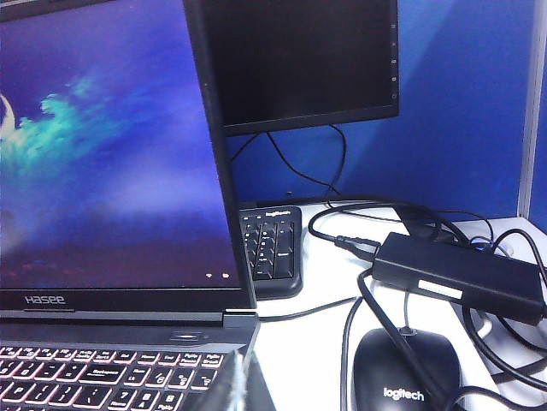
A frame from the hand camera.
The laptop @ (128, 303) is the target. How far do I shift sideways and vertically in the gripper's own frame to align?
left 113 mm; down 147 mm
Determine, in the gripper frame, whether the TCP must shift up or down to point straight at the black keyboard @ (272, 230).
down
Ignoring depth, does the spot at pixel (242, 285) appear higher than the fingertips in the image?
yes
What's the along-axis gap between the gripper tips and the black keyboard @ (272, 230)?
289 mm
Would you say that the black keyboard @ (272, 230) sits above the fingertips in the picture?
yes
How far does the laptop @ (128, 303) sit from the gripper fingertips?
243 mm
